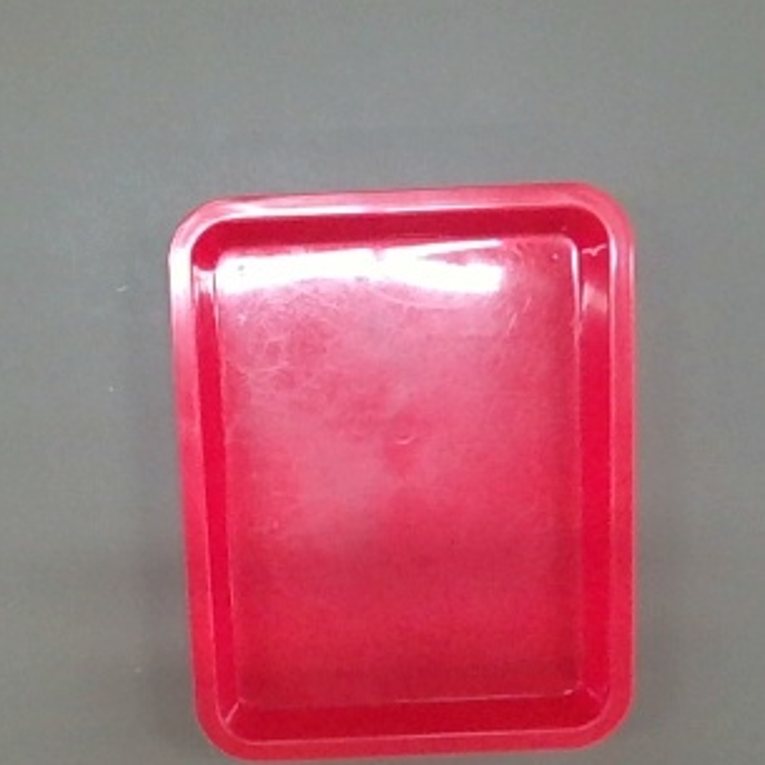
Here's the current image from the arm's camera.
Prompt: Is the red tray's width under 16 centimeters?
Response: no

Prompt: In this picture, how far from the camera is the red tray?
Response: 59.8 centimeters

